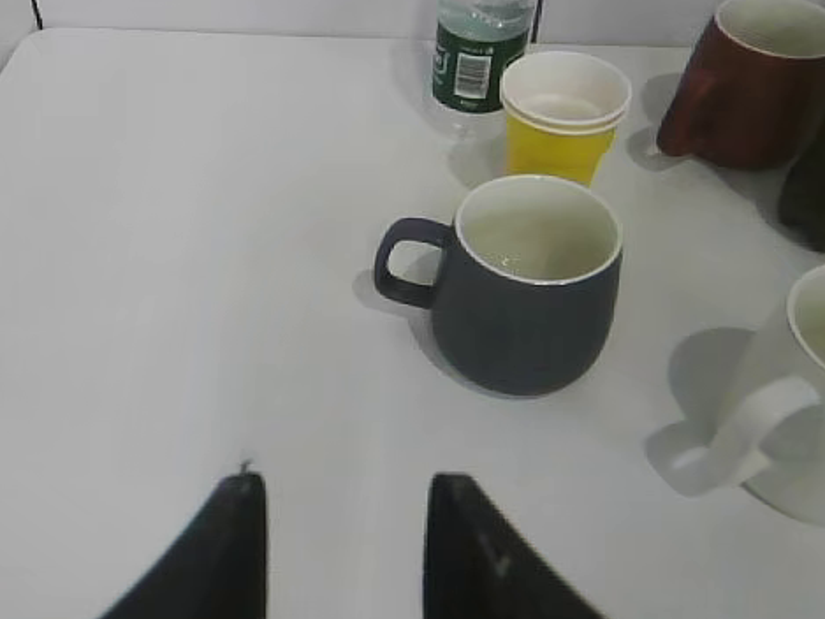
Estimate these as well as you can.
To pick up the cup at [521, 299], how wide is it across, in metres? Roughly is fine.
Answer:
0.11
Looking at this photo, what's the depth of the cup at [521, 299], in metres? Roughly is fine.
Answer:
0.40
